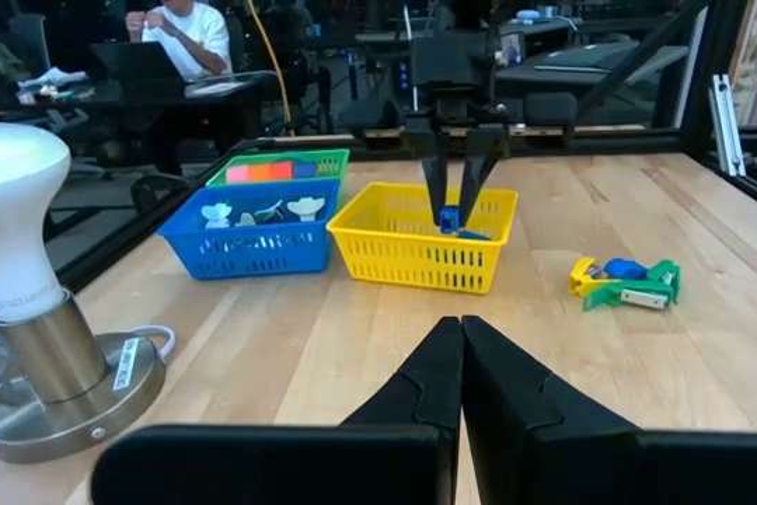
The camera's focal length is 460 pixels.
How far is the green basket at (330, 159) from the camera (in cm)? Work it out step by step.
Actual size ~ 15.0 cm
Edge pixels: (221, 167), (346, 166)
Size in the image = sqrt((346 - 221)**2 + (167 - 166)**2) = 125 px
Distance = focal length * actual size / size in the image = 460 * 15.0 / 125 = 55.2 cm
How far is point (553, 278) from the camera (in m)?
0.398
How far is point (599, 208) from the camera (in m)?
0.524
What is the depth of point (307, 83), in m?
2.896
